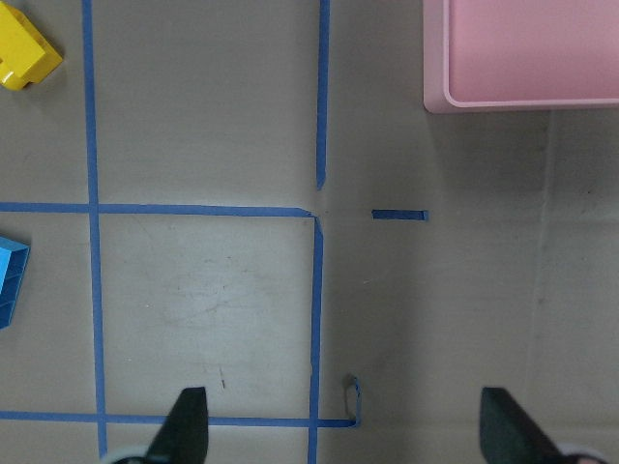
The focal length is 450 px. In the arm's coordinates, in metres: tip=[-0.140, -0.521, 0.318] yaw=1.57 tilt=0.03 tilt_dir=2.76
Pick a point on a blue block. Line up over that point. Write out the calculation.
Blue block: at (14, 253)
Going straight down, the gripper lands at: (322, 262)
Error right in the image ~ -0.315 m
Error up in the image ~ 0.021 m
Image right, in the arm's axes = (cos(yaw), sin(yaw)) = (cos(1.57), sin(1.57)) = (0.001, 1.000)
Image up, in the arm's axes = (-sin(yaw), cos(yaw)) = (-1.000, 0.001)
Move = error right * image right + error up * image up = -0.315 * (0.001, 1.000) + 0.021 * (-1.000, 0.001) = (-0.021, -0.315) m
Goal = tip + move = (-0.140, -0.521) + (-0.021, -0.315) = (-0.161, -0.836) m
Length of the move = sqrt((-0.021)**2 + (-0.315)**2) = 0.316 m
Already lined up (within 0.02 m)? 0.316 >= 0.02, so no
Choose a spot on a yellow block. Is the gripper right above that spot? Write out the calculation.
Yellow block: at (29, 58)
Going straight down, the gripper lands at: (322, 262)
Error right in the image ~ -0.276 m
Error up in the image ~ 0.210 m
Image right, in the arm's axes = (cos(yaw), sin(yaw)) = (cos(1.57), sin(1.57)) = (0.001, 1.000)
Image up, in the arm's axes = (-sin(yaw), cos(yaw)) = (-1.000, 0.001)
Move = error right * image right + error up * image up = -0.276 * (0.001, 1.000) + 0.210 * (-1.000, 0.001) = (-0.210, -0.276) m
Goal = tip + move = (-0.140, -0.521) + (-0.210, -0.276) = (-0.350, -0.797) m
Length of the move = sqrt((-0.210)**2 + (-0.276)**2) = 0.347 m
Lined up (within 0.02 m)? 0.347 >= 0.02, so no
